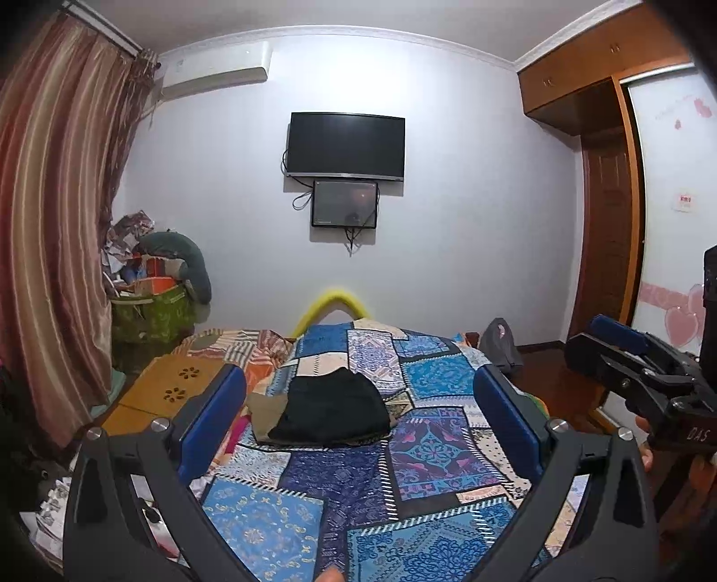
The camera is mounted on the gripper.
**Work out how far the patchwork bedspread at (430, 452) is from the camera's viewpoint. In centimetres, please.**
45

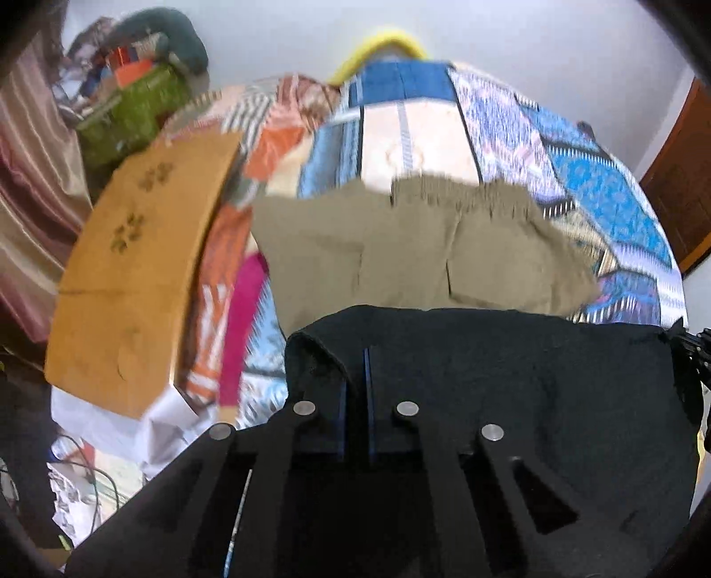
**Work out how far the khaki garment at (422, 249) is from the camera's viewpoint. In centimetres, please.**
23

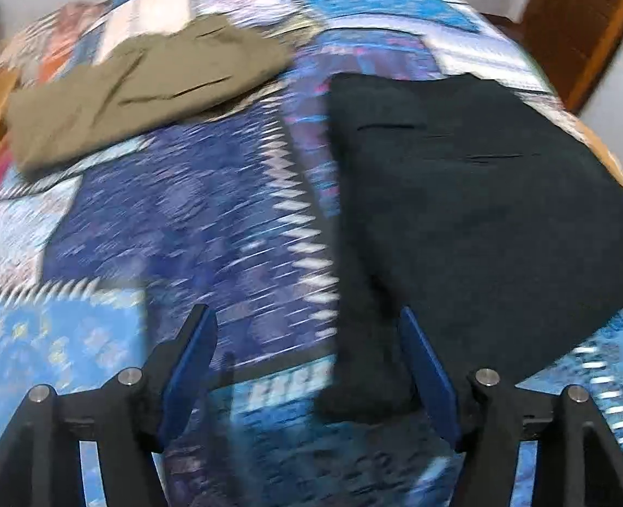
**Work out how far the bed at (174, 222) is from the camera's viewpoint. In centimetres, please.**
22

